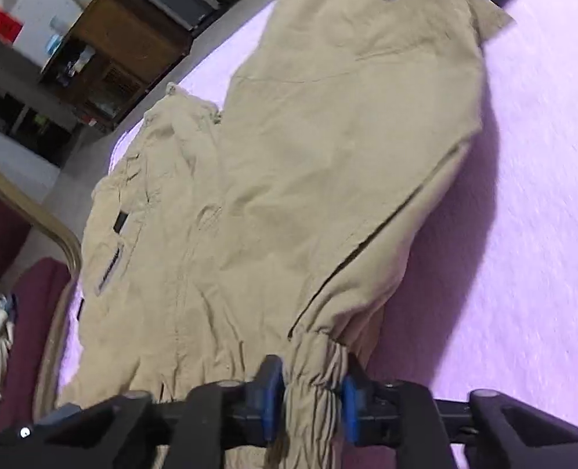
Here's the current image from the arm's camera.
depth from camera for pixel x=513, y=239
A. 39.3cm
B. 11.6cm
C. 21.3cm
C.

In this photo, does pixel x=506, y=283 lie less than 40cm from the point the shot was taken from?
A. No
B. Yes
B.

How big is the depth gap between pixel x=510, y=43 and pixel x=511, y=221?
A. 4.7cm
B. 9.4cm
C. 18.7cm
A.

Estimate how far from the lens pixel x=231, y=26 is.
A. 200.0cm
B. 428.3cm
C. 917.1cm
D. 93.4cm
A.

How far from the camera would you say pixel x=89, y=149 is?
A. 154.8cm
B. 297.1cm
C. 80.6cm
B.

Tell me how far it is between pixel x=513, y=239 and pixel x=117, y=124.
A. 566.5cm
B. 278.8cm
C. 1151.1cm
B.

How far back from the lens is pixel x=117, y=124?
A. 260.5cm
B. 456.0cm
A.

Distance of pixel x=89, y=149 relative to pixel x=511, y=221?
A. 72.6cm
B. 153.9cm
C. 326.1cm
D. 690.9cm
C.

